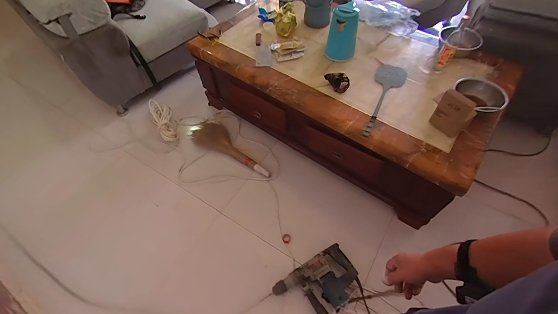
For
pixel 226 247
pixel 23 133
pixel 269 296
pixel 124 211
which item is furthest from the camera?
pixel 23 133

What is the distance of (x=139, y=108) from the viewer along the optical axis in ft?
6.073

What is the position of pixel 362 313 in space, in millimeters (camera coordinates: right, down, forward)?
(356, 667, 1140)

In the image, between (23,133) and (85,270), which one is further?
(23,133)

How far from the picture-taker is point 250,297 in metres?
1.188

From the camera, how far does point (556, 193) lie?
4.528 ft

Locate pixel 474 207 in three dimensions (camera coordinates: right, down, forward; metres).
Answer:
(0.998, 0.258, 1.368)

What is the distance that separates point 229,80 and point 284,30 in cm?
39.6

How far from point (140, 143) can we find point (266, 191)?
0.873 meters

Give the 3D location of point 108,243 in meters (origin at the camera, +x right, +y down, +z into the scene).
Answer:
(-0.877, 0.447, 1.384)

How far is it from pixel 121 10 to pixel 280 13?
44.89 inches

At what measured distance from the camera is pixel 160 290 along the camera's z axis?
4.018ft

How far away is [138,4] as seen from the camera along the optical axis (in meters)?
1.849

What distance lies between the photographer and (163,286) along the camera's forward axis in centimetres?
123.6

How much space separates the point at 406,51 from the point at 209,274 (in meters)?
1.448

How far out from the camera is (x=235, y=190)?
1477mm

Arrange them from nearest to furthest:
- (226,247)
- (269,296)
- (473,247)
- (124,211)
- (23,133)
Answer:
(473,247)
(269,296)
(226,247)
(124,211)
(23,133)

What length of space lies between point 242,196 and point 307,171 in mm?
416

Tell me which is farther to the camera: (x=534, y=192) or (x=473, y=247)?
(x=534, y=192)

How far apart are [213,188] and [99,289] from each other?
67.9 cm

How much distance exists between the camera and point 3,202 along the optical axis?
4.709 ft

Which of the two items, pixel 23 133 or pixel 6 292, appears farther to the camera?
pixel 23 133

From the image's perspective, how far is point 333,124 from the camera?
116.2cm
